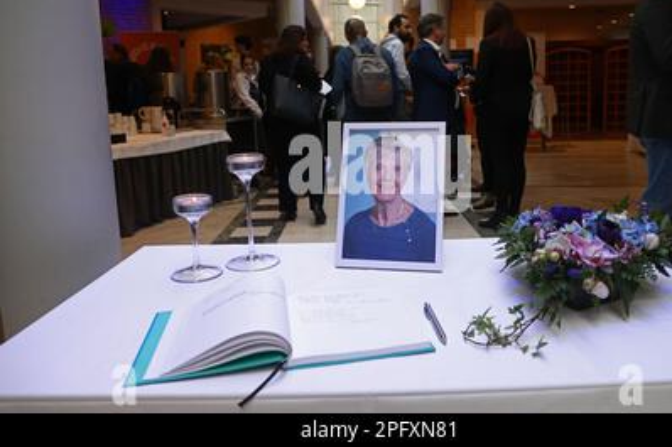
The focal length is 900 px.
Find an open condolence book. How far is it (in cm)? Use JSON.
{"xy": [277, 331], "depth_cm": 123.2}
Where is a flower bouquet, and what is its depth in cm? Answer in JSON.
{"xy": [576, 265], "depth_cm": 133.6}
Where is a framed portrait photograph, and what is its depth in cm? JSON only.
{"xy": [392, 196], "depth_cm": 162.1}
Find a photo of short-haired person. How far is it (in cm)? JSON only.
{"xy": [389, 211], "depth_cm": 162.7}
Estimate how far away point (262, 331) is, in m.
1.220
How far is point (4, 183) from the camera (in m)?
2.031
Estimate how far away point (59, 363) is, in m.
1.248
